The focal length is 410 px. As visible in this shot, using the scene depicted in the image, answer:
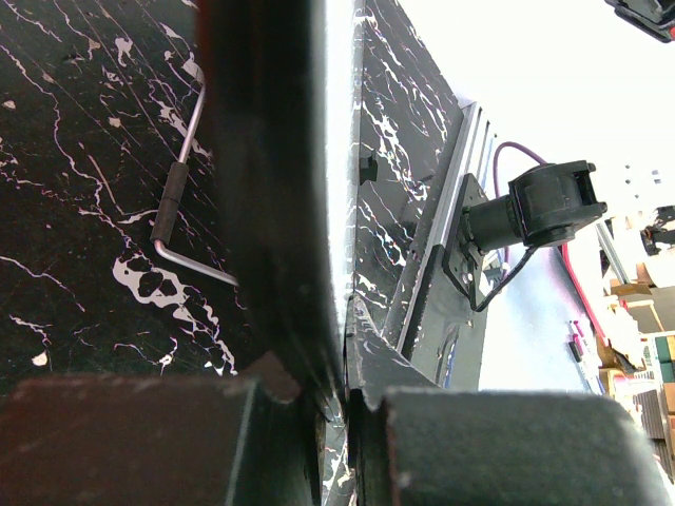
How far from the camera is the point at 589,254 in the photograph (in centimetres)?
100.4

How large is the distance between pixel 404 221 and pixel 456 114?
30.7 cm

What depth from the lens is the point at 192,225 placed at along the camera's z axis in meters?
0.257

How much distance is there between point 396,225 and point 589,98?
49.9 centimetres

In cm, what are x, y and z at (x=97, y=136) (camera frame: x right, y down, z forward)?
(-13.6, -6.8, 22.9)

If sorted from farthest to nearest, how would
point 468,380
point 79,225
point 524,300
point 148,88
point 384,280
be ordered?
point 524,300, point 468,380, point 384,280, point 148,88, point 79,225

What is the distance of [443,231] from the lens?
498mm

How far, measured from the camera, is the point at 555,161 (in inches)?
31.96

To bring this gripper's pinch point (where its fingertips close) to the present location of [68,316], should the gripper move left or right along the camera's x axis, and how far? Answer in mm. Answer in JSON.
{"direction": "left", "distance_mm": 129}

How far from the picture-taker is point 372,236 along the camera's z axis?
1.298ft

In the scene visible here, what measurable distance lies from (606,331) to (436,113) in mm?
728

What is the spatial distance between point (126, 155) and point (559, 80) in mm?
691

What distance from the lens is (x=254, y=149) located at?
0.042 meters

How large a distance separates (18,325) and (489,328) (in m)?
0.485

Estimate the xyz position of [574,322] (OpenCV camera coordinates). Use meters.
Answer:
(0.467, 0.130, 0.811)

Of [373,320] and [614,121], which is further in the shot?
[614,121]

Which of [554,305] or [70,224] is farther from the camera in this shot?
[554,305]

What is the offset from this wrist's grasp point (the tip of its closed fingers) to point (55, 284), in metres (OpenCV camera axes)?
(-0.135, -0.006, 0.047)

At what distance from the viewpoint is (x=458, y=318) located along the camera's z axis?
0.467 metres

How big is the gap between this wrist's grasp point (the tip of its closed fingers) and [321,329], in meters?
0.092

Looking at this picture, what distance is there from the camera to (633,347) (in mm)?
2773

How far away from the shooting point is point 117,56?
25.0 cm

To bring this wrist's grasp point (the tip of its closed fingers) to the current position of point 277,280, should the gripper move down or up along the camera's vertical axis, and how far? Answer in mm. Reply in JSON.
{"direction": "up", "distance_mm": 16}

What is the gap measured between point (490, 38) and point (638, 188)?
0.358 meters

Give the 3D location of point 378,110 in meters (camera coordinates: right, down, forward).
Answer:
(0.044, -0.167, 0.467)

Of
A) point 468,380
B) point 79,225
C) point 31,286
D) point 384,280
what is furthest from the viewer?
point 468,380
